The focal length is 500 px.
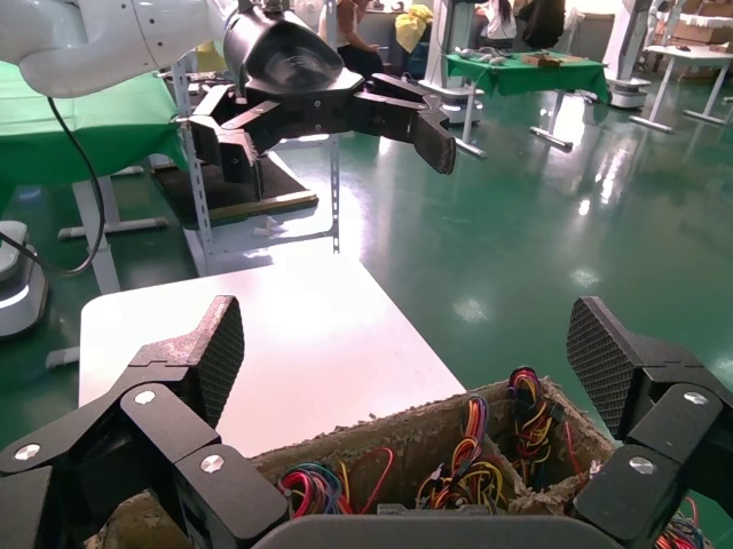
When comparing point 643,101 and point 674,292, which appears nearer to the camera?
point 674,292

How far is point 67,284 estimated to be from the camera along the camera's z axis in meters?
2.071

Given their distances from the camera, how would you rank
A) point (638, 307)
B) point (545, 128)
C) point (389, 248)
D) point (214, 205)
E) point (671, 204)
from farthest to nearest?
point (545, 128) → point (671, 204) → point (389, 248) → point (638, 307) → point (214, 205)

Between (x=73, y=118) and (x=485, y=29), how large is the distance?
11.618 ft

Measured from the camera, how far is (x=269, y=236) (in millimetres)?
1790

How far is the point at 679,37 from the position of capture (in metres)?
5.070

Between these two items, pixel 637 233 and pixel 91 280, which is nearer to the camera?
pixel 91 280

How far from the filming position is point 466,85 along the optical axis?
419.7 cm

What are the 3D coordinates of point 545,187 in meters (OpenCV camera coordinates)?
(1.189, -0.581, 3.299)

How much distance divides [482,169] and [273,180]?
1.917 m

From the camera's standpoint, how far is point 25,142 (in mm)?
1219

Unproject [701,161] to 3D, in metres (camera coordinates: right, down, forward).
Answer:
(2.550, -0.859, 3.750)

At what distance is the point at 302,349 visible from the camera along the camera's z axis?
0.890 metres

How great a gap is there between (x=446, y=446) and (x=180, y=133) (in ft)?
3.965

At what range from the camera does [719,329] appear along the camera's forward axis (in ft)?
6.763

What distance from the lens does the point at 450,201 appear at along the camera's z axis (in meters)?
3.078

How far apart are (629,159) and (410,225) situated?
2.071 meters

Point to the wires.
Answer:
(472, 459)
